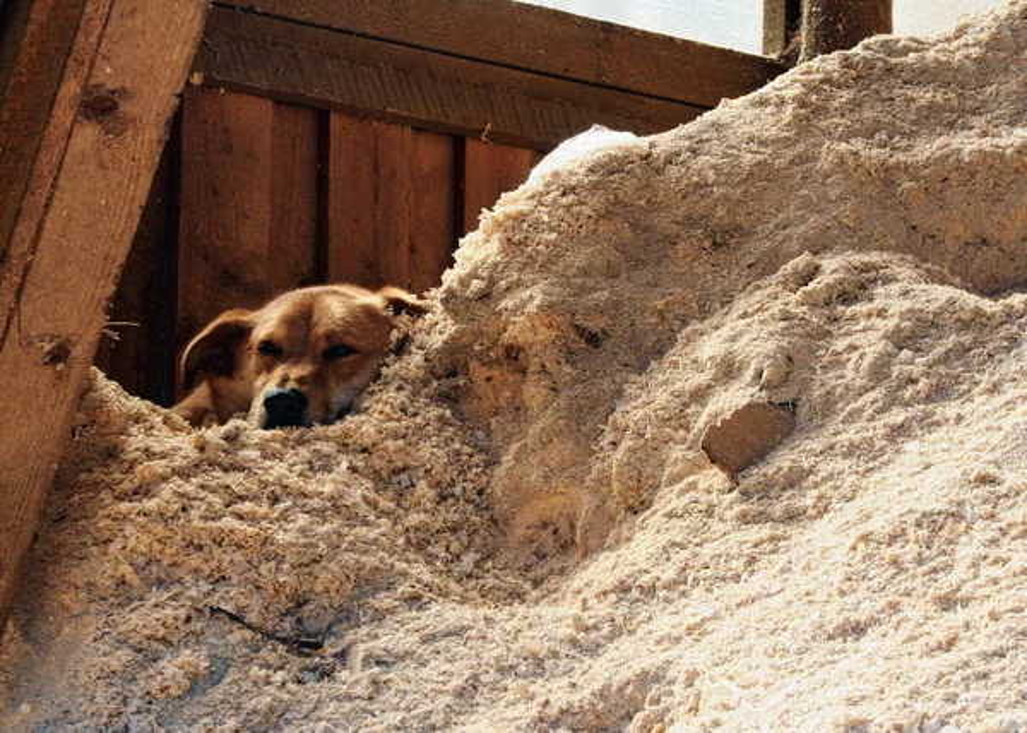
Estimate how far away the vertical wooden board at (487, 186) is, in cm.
505.1
